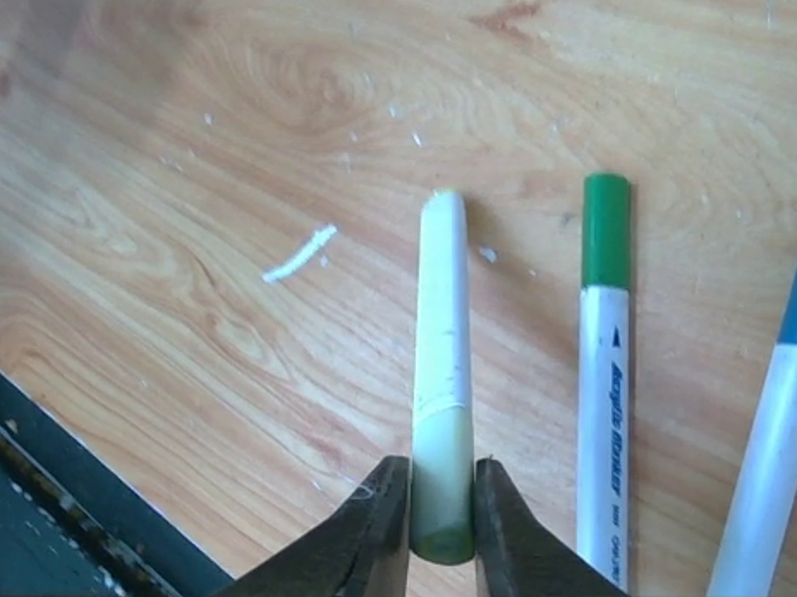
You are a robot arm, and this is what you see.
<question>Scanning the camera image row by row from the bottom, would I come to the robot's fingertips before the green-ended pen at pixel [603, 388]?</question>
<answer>yes</answer>
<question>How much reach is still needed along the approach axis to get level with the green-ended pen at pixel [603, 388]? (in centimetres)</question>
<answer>4.0 centimetres</answer>
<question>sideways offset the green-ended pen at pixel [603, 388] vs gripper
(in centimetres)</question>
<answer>right by 3.9 centimetres</answer>
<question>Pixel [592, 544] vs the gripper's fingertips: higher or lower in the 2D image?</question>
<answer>lower</answer>
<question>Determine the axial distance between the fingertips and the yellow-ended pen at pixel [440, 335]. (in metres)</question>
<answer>0.041 metres</answer>
